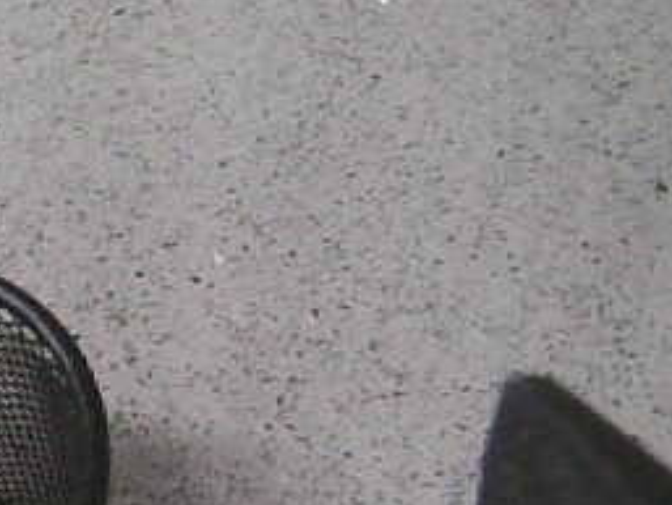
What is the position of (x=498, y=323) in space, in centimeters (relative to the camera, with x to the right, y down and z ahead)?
(4.2, 1.8, 35.0)

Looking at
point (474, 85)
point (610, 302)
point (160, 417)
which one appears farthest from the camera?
point (474, 85)

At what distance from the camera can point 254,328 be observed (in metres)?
0.346

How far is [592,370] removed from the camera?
34.2 centimetres

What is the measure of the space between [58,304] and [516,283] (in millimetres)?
124

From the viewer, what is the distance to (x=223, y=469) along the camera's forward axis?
32.1 cm

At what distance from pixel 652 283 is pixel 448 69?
0.094 metres

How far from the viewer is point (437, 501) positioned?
31.8cm

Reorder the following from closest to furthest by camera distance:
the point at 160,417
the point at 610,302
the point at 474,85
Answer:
the point at 160,417
the point at 610,302
the point at 474,85

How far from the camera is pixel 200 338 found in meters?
0.343

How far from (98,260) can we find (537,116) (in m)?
0.140

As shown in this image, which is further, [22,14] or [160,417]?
[22,14]

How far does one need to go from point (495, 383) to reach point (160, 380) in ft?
0.280

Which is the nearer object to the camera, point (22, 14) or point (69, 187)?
point (69, 187)

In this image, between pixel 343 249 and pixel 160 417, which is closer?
pixel 160 417

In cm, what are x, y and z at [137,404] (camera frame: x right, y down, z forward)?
(-5.1, 3.9, 33.1)

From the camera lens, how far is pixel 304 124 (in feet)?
1.288

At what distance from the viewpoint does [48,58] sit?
0.409m

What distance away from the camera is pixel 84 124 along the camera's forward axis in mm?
391

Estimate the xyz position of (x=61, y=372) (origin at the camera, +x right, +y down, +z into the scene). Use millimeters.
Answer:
(-48, 21, 225)

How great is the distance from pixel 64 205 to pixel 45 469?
11.2 centimetres

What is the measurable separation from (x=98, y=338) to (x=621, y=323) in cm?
13.7

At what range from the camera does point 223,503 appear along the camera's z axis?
0.315 meters
